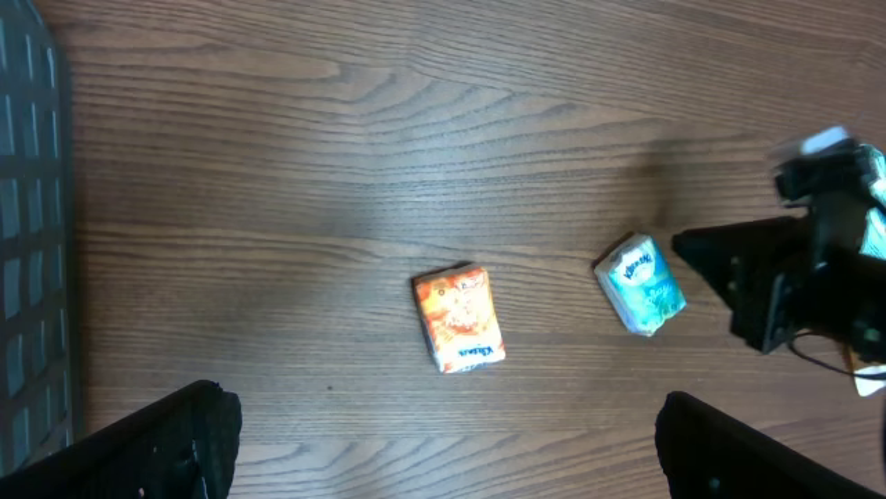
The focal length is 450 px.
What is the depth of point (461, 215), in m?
0.35
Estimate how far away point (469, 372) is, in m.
0.37
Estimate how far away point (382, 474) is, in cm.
36.6
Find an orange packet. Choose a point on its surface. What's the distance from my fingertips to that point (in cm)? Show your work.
Where the fingertips would meet: at (440, 410), depth ≈ 9.5 cm
Orange packet: at (453, 291), depth ≈ 32.5 cm
Ahead = object depth - fingertip depth = 32.5 - 9.5 = 23.0 cm
Right of the fingertips ≈ 0.7 cm
Down from the fingertips ≈ -0.4 cm
Straight-line distance = √(ahead² + right² + down²) = √(23.0² + 0.7² + (-0.4)²) = 23.0 cm
